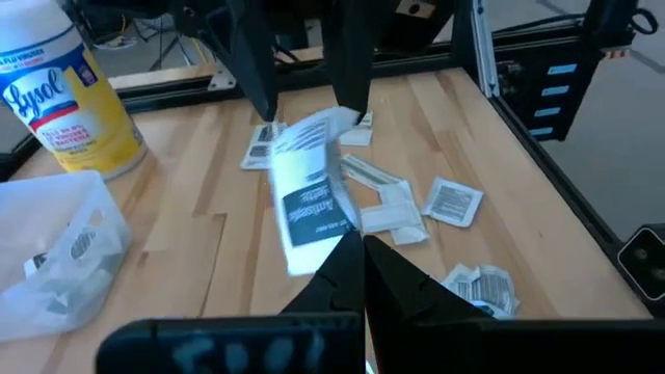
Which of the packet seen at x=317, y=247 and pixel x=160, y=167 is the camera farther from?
pixel x=160, y=167
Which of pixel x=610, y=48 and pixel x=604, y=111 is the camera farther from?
pixel x=604, y=111
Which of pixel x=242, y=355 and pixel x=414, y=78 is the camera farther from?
pixel x=414, y=78
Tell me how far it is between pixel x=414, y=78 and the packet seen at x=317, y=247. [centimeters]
51.5 centimetres
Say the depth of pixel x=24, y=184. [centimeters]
34.1 centimetres
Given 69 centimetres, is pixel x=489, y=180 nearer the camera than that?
yep
